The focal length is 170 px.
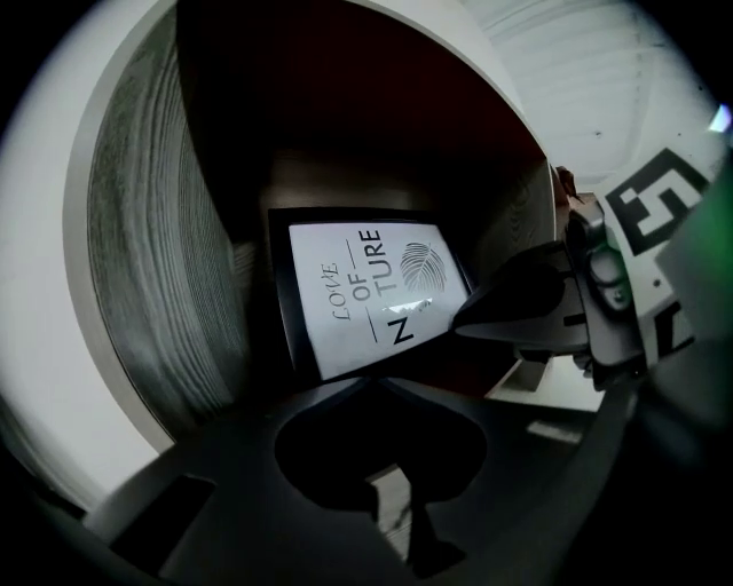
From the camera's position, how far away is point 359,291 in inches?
5.12

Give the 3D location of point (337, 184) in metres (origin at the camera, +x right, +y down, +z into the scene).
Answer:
(-0.031, -0.107, 0.154)

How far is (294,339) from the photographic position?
10.9 centimetres

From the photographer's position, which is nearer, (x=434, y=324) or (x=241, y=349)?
(x=241, y=349)

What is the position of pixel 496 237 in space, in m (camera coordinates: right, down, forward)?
(0.177, -0.076, 0.202)

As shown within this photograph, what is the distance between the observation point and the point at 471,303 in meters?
0.136

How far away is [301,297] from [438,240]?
0.163 metres

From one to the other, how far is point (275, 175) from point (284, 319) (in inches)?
5.03

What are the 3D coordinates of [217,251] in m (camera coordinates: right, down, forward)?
(-0.096, -0.026, 0.088)

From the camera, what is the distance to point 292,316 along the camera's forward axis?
11.2 cm

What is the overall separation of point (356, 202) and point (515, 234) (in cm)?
20.3

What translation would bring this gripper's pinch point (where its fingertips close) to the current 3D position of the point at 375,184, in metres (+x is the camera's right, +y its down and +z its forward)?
(-0.001, -0.172, 0.062)

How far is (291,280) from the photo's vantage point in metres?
0.119

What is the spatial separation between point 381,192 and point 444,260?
0.105m

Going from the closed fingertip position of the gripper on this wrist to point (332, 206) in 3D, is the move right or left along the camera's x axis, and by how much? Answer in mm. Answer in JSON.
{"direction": "left", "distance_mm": 43}

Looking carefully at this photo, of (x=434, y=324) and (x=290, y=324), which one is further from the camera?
(x=434, y=324)

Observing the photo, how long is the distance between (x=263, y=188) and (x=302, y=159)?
0.046 meters

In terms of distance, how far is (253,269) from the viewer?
0.133 metres

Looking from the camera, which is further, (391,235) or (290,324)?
(391,235)

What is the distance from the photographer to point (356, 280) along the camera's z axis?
0.130 metres

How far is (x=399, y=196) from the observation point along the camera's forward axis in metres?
0.189

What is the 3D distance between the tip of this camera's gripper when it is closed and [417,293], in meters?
0.081

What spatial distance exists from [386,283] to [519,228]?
192mm

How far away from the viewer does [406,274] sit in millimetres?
159
